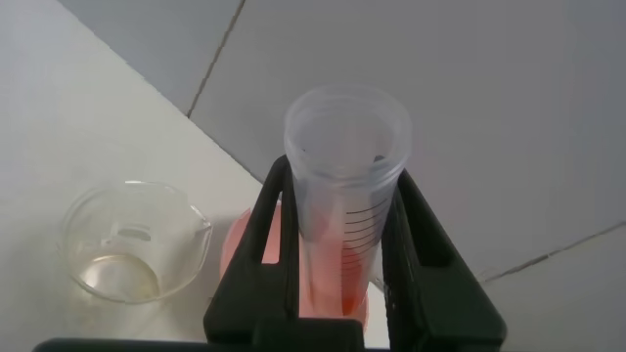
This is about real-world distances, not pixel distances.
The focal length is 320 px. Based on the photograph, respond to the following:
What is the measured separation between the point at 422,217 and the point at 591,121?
0.27 metres

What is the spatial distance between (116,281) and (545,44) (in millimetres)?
393

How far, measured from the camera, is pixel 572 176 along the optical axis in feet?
0.93

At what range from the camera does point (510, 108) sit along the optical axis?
27.4 cm

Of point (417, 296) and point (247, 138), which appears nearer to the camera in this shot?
point (417, 296)

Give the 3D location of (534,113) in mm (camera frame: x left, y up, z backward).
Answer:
(-192, 56, -270)

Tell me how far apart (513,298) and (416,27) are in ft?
1.04

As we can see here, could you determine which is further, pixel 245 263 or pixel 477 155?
pixel 477 155

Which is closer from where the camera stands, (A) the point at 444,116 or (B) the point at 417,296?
(B) the point at 417,296

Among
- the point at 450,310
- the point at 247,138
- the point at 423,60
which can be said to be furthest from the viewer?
the point at 247,138

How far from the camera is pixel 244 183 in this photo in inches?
16.02

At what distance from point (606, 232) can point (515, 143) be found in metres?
0.12

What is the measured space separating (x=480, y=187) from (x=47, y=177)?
1.336 feet

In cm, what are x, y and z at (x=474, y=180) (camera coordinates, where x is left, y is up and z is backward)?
(-16.4, -0.1, -31.5)

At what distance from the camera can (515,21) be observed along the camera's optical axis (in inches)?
9.59

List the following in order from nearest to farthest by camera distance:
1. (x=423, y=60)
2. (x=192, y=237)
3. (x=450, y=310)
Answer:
(x=450, y=310) < (x=423, y=60) < (x=192, y=237)

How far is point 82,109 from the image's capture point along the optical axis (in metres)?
0.34

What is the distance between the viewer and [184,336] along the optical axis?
0.880 ft

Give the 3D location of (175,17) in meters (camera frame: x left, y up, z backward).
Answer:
(0.149, 0.179, -0.347)

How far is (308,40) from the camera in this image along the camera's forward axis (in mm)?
307

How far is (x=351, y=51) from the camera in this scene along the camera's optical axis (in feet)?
0.97

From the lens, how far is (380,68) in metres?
0.30

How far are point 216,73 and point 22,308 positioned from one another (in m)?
0.27
